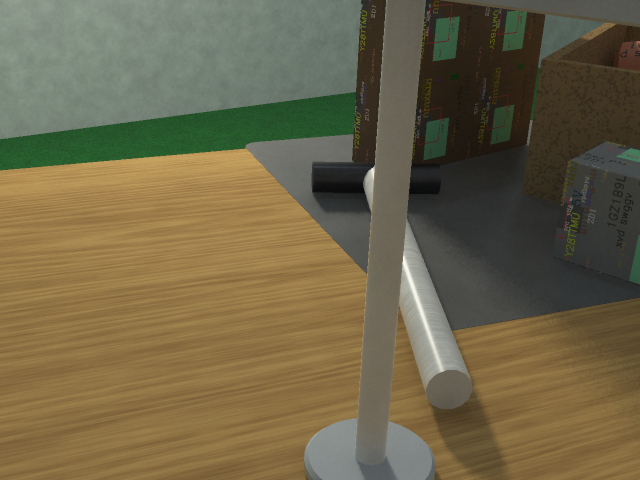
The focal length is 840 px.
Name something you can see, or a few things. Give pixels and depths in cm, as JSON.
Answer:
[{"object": "hammer", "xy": [416, 285], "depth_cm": 52.4}]

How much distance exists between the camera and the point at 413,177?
0.724 metres

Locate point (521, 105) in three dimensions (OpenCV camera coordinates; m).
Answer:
(0.205, -0.137, 0.858)

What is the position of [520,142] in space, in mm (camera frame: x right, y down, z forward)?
(209, -101, 878)

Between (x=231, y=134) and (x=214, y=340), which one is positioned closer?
(x=214, y=340)

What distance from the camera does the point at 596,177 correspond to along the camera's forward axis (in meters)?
0.590

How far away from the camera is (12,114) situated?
122.61 inches

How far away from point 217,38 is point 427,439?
321.8 centimetres

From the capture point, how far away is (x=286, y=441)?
0.420 meters

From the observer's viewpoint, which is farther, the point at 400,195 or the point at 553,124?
the point at 553,124

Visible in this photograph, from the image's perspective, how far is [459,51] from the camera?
30.48 inches

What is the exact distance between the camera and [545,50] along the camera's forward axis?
460.0 cm

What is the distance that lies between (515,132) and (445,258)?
0.296 metres

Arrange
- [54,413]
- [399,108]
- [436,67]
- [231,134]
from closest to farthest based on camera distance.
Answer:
[399,108] < [54,413] < [436,67] < [231,134]

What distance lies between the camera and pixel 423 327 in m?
0.481

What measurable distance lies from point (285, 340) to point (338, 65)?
3463 millimetres

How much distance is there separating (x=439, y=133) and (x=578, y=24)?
423.9cm

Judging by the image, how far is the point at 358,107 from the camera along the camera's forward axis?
0.790m
